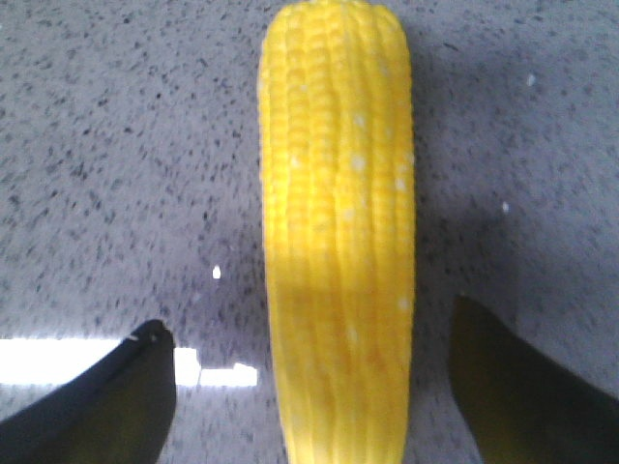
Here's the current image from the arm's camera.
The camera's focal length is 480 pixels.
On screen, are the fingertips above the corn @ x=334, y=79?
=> no
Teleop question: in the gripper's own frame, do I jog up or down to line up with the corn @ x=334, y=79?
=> up
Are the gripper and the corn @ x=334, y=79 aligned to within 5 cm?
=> no
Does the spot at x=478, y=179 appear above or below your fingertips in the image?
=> above
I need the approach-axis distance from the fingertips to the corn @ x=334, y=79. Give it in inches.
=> approximately 1.9 in
